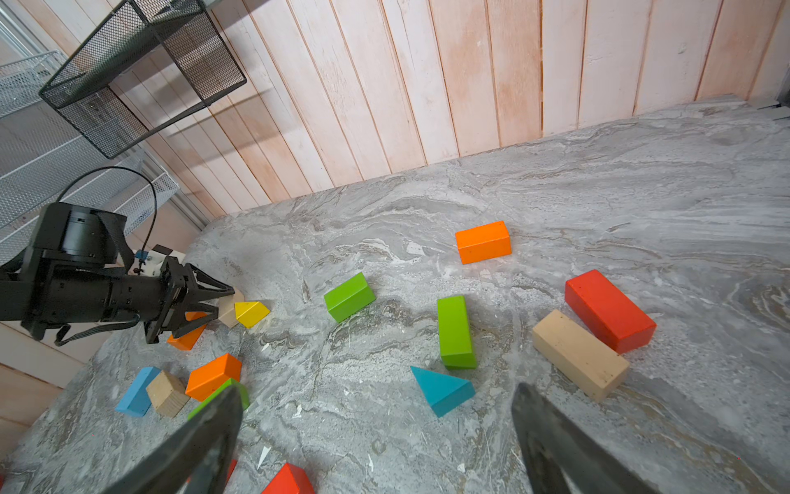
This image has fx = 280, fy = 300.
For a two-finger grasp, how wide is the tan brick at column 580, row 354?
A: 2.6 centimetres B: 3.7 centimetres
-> B
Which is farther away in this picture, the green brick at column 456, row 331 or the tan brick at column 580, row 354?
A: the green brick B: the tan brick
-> A
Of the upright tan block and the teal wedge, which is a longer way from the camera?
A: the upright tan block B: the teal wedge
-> A
